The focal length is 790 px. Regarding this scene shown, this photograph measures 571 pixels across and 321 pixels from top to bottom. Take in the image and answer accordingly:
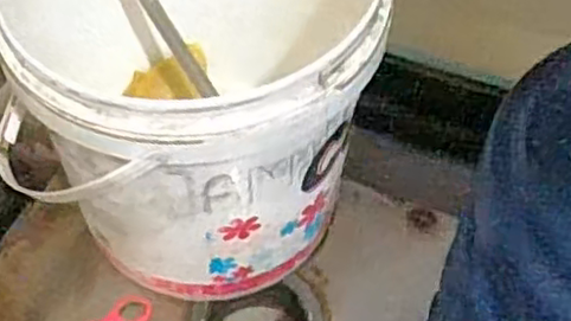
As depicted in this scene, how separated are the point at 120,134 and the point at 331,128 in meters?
0.176

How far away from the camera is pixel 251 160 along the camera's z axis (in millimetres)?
582

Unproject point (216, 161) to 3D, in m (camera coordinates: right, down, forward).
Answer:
(-0.050, 0.001, 0.560)

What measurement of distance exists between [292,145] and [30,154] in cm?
25.9

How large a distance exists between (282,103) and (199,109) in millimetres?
56

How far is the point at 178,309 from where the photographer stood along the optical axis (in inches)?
29.03

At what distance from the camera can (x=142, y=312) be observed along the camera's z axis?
2.435ft

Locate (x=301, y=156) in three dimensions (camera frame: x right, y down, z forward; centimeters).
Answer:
(1.2, -0.3, 61.7)

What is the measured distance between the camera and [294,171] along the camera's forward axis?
0.624 m

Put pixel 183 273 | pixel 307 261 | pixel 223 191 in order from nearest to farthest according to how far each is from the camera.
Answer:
pixel 223 191 → pixel 183 273 → pixel 307 261

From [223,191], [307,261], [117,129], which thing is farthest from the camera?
[307,261]

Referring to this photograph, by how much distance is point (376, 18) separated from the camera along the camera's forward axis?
0.572m

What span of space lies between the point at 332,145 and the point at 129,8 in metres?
0.257

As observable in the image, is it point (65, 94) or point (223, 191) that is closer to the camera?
point (65, 94)

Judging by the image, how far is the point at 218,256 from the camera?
68.3 centimetres

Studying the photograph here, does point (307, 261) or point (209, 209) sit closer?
point (209, 209)

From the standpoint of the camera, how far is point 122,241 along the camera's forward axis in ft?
2.268

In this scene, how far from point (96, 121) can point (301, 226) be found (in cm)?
25.1

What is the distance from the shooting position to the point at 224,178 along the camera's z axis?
0.589 metres

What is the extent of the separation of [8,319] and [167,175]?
29.8 centimetres

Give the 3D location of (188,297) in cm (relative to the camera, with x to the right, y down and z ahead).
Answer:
(-9.1, 12.9, 73.9)

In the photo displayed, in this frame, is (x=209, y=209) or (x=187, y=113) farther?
(x=209, y=209)

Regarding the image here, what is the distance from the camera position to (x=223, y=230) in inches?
25.64
